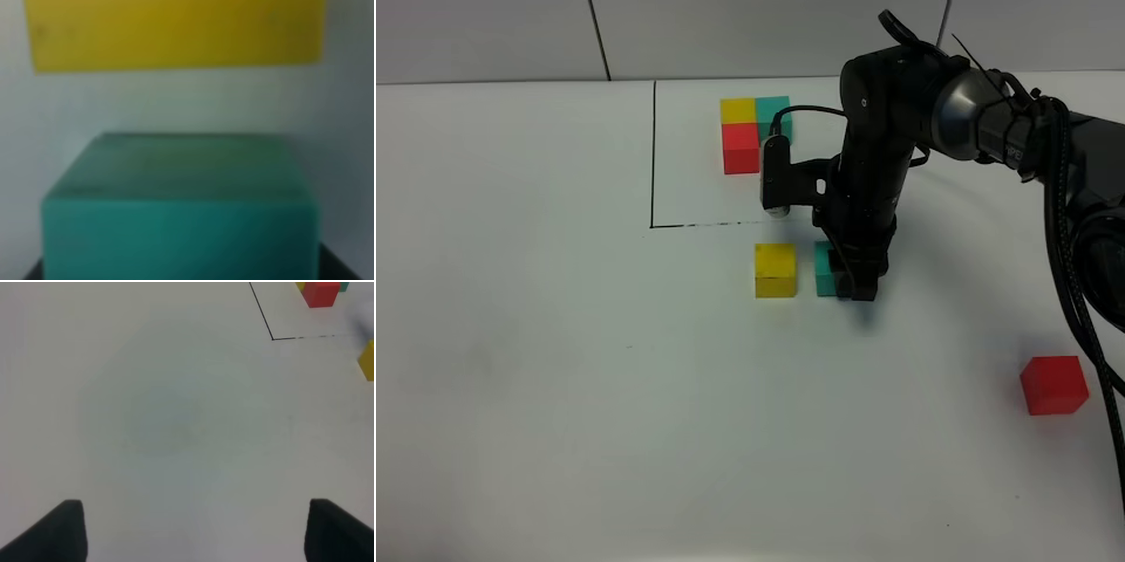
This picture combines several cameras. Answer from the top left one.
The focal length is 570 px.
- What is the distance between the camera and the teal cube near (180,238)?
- 9.3cm.
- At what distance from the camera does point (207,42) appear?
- 10.1cm.
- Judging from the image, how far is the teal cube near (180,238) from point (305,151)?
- 4.0cm.
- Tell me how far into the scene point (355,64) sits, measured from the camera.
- 11.3cm.
